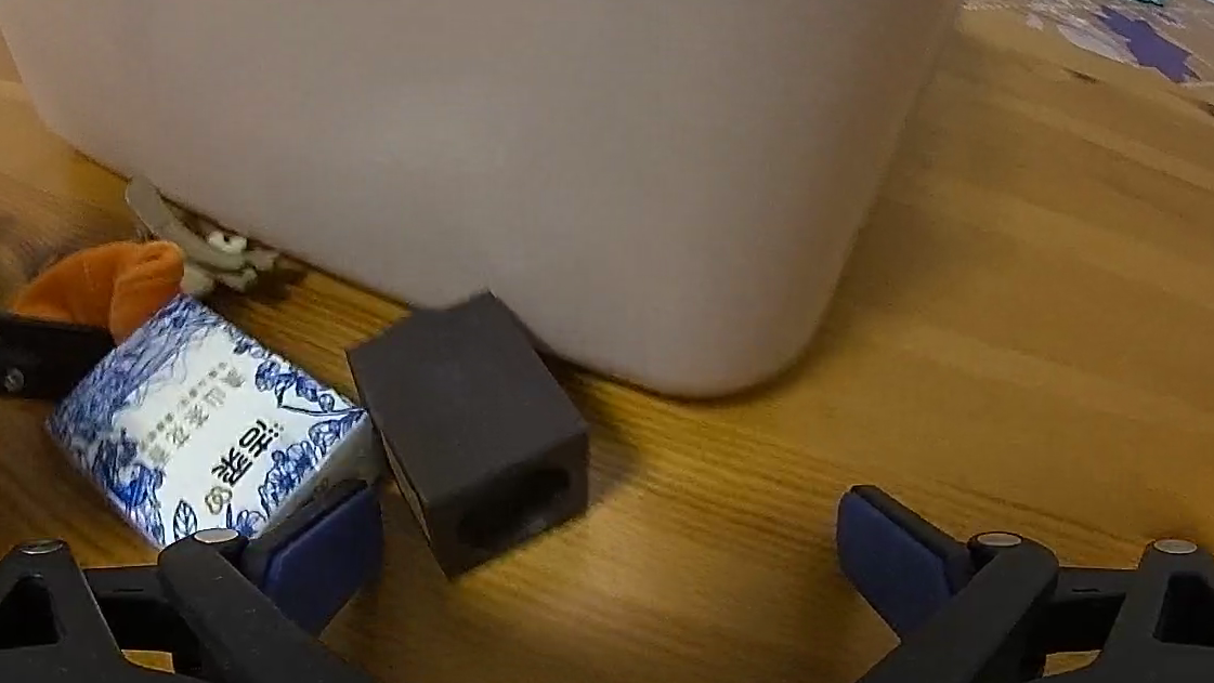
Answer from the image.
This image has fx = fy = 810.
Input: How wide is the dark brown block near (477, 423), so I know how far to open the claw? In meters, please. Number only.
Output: 0.03
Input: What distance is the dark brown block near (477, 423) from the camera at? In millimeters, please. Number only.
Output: 140
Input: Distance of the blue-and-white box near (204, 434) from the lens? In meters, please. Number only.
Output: 0.14
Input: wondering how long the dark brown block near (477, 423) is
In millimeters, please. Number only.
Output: 50
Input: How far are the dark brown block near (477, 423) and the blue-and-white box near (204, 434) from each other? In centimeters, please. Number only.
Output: 6
